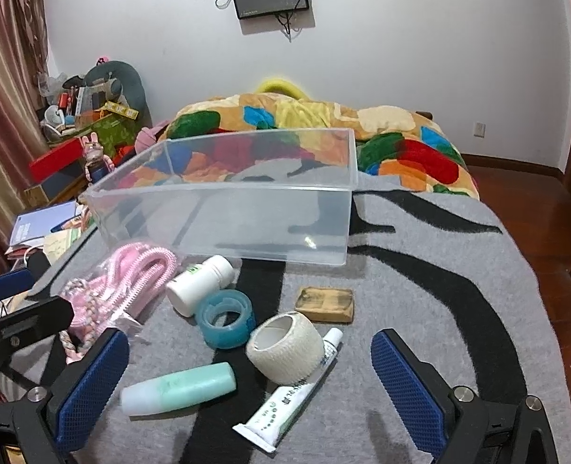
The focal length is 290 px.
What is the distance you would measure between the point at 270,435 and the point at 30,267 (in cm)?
79.9

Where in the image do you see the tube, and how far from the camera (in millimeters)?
(292, 395), 135 millimeters

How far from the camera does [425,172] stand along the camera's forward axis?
0.586 m

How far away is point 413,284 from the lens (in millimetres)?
209

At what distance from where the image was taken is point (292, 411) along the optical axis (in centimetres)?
13.0

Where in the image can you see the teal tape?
[226,318]

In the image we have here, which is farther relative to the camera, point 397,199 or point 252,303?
point 397,199

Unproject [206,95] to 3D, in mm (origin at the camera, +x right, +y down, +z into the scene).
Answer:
(-475, -876, 1663)

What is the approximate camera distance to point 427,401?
6.6cm

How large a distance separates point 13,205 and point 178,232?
1775 mm

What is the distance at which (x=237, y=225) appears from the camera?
0.760ft

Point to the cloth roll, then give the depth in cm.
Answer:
(285, 347), 13.7 cm

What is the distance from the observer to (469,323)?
168 millimetres

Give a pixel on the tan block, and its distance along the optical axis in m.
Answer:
(325, 305), 0.190 m

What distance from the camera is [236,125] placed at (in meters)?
0.772

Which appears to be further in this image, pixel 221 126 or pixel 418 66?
pixel 418 66

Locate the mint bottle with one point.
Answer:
(179, 391)

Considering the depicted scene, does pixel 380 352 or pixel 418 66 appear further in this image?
pixel 418 66

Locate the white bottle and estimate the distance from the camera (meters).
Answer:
(200, 283), 0.198 meters

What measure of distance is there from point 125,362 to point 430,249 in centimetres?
24.5

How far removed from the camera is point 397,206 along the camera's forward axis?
0.304 m

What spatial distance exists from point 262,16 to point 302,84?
18.96 inches

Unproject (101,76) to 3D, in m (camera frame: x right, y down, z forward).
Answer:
(-1.183, -1.083, 1.458)
